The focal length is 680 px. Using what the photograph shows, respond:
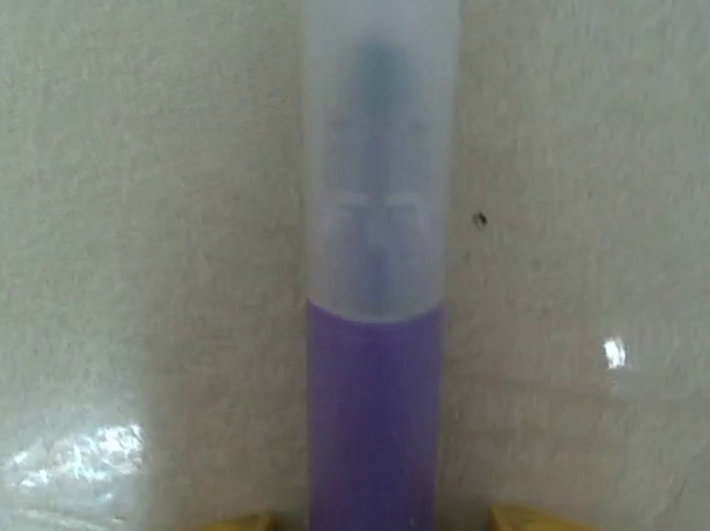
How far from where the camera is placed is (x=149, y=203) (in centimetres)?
7.9

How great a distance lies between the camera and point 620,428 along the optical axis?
85 mm

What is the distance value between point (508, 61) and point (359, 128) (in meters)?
0.019

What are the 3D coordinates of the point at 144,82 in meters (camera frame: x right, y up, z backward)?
(-0.023, 0.020, -0.075)

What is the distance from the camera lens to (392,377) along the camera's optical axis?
0.235ft

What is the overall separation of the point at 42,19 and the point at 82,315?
0.033 metres

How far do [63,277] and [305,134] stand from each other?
3.4 centimetres

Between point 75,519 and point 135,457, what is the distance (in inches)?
0.53

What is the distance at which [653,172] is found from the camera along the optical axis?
0.250 ft

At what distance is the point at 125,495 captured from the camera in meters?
0.090

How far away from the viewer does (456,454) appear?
87 mm

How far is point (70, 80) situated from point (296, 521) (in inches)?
2.41

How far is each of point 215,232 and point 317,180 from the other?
1.5 cm

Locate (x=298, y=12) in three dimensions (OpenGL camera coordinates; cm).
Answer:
(-0.6, 2.6, -7.3)

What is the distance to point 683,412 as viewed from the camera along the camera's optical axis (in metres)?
0.084

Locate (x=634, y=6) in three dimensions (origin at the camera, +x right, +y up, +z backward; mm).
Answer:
(29, 27, -72)

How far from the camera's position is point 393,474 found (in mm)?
74

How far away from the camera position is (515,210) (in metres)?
0.078
